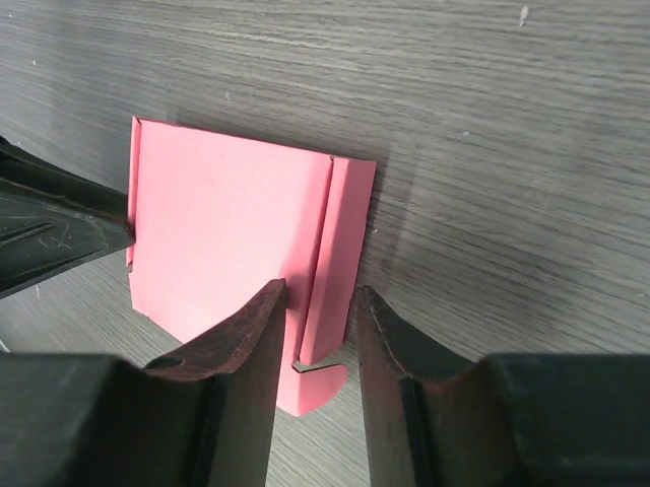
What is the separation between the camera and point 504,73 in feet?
0.42

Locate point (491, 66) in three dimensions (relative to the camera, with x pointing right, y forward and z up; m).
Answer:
(0.054, 0.129, 0.058)

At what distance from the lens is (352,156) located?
6.33 inches

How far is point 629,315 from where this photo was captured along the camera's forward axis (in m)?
0.12

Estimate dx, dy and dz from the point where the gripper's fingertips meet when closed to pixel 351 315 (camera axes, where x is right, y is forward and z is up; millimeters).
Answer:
(14, 20, -13)

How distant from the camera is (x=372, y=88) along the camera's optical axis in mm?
153

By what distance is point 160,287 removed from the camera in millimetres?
202

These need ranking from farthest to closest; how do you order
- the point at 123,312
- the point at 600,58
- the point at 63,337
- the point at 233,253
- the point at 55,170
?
1. the point at 63,337
2. the point at 123,312
3. the point at 55,170
4. the point at 233,253
5. the point at 600,58

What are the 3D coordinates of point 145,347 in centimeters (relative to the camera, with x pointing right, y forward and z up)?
(-11.9, 26.0, -6.9)

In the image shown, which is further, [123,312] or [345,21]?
[123,312]

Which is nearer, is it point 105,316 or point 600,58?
point 600,58

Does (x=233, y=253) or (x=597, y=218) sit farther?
(x=233, y=253)

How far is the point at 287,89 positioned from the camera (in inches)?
6.90

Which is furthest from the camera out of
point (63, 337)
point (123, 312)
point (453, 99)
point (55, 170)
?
point (63, 337)

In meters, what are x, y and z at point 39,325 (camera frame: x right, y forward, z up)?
(-0.258, 0.354, -0.074)

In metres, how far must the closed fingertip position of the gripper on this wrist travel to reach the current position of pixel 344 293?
0.01

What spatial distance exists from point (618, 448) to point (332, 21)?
0.17 m

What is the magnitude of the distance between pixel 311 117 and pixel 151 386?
14.6 cm

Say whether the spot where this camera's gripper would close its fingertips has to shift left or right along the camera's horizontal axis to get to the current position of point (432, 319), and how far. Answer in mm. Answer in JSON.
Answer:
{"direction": "right", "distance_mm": 42}

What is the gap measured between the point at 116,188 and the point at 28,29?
0.17 metres

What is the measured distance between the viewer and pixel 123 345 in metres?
0.28

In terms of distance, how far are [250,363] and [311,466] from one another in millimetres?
140

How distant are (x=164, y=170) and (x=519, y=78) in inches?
6.09

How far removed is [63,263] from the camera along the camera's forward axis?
0.20 m

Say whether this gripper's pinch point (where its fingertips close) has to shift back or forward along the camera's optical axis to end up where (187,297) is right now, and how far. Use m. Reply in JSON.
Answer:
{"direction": "forward", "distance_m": 0.040}

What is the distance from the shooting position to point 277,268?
0.15m
